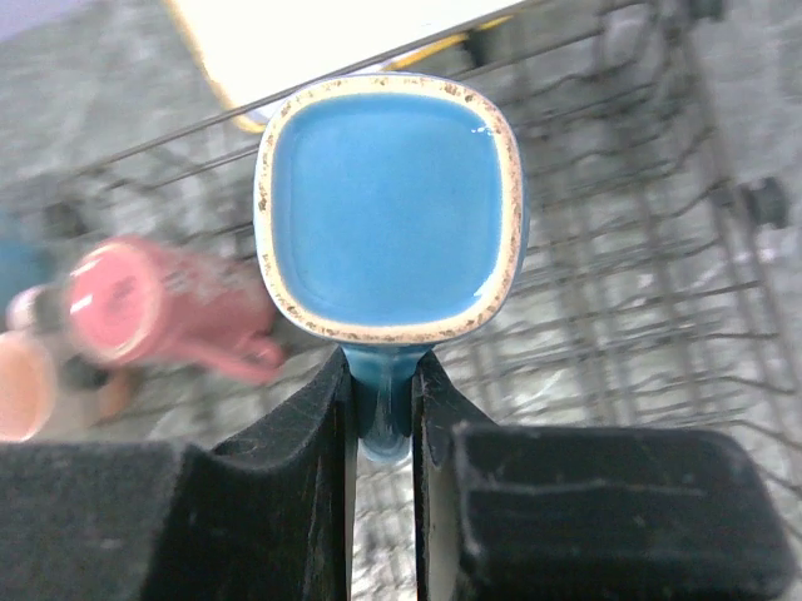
<question>If the camera's axes are x forward, y left, z up, what are the coordinates of the pink cup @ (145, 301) relative to the camera, in m?</question>
<answer>(0.308, 0.166, -0.003)</answer>
<question>Relative to the camera, what is the 3D location of the teal mug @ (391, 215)? Give three values in m along the axes x forward, y left, z up.</question>
<answer>(0.095, 0.004, 0.016)</answer>
